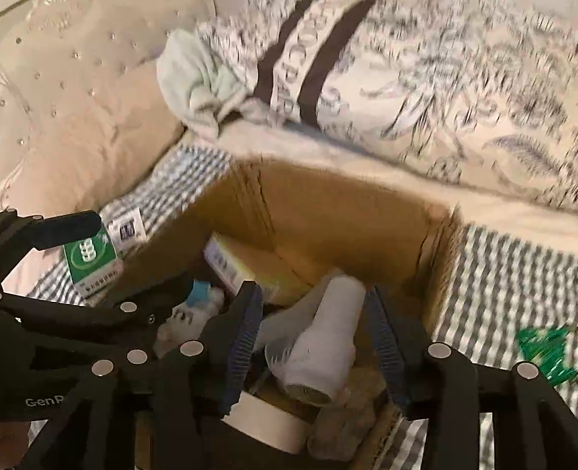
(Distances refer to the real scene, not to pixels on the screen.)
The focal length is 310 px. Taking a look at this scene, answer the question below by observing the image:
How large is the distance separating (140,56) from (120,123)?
80.4 centimetres

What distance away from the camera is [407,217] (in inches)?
9.80

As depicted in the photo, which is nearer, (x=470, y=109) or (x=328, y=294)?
(x=328, y=294)

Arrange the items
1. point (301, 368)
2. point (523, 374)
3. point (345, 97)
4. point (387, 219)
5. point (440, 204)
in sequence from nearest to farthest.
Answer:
point (523, 374) → point (301, 368) → point (440, 204) → point (387, 219) → point (345, 97)

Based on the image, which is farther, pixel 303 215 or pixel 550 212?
pixel 550 212

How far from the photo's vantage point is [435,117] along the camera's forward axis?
15.05 inches

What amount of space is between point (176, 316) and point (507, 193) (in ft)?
1.55

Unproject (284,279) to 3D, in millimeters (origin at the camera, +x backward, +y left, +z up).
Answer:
(-337, 5, -48)

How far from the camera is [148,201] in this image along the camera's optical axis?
1.710 feet

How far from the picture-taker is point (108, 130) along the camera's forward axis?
545mm

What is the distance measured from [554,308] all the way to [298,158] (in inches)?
19.18

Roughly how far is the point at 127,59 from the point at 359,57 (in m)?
1.13

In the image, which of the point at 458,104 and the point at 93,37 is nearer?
the point at 458,104

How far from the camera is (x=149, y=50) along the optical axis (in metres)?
1.10

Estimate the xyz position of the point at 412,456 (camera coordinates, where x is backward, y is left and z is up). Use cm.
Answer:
(-20.7, -10.3, -20.0)

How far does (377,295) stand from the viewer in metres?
0.10

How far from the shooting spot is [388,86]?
0.39 m

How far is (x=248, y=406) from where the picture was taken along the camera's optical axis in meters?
0.21

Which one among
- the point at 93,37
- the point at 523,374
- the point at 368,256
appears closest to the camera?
the point at 523,374

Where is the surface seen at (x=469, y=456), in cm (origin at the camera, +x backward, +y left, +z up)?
(-4.1, -3.3, -4.5)

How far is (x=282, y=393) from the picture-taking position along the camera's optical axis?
0.28 m

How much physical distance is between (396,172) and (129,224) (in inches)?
17.95

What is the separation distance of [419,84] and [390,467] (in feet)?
1.55
